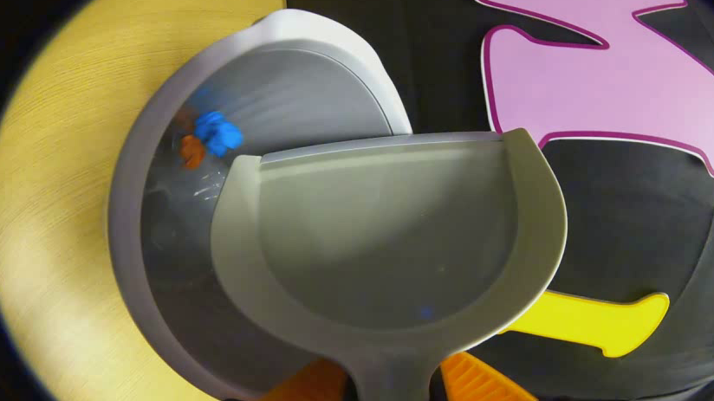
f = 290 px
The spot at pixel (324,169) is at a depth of 18 cm.
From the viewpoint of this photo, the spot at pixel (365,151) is 18 cm away.
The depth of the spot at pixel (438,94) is 29 cm.
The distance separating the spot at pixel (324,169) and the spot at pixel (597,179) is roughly 27 cm.
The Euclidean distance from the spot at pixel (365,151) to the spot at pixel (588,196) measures 24 cm.
